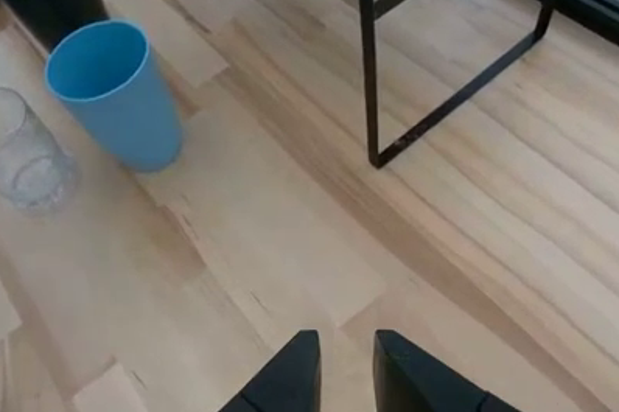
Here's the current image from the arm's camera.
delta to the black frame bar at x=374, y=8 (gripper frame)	26 mm to the right, 90 mm up, 220 mm forward
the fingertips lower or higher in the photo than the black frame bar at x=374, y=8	lower
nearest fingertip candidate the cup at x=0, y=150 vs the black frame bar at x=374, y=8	the black frame bar
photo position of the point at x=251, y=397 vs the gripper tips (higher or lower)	lower
